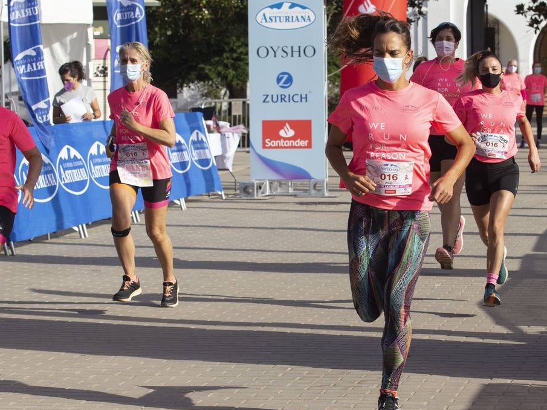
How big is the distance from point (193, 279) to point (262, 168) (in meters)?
6.78

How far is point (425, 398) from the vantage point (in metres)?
6.00

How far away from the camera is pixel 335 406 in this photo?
232 inches

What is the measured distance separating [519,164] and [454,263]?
1290 centimetres

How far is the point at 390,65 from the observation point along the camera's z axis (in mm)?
5561

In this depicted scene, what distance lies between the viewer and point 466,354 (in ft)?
23.0

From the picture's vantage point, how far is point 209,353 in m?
7.20

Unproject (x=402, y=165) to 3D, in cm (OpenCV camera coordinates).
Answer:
(61, -19, 558)

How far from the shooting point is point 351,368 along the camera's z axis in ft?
22.1

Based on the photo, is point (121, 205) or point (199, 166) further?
point (199, 166)

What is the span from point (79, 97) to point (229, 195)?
140 inches

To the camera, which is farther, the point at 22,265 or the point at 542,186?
the point at 542,186

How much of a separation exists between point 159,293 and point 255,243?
3.02 m

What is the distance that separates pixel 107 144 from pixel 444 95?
2.85m

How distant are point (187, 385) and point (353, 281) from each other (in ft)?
4.23

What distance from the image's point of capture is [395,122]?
18.3ft

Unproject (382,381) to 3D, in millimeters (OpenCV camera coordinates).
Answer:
(516, 839, 5617)

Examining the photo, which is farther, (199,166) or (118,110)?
(199,166)

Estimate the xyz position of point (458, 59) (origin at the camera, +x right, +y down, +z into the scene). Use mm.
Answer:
(1558, -1227, 9930)

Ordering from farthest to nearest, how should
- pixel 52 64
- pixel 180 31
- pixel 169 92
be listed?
pixel 169 92, pixel 180 31, pixel 52 64

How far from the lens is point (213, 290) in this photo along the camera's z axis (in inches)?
374

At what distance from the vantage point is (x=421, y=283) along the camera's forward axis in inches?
375

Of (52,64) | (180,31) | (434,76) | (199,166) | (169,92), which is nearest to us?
(434,76)
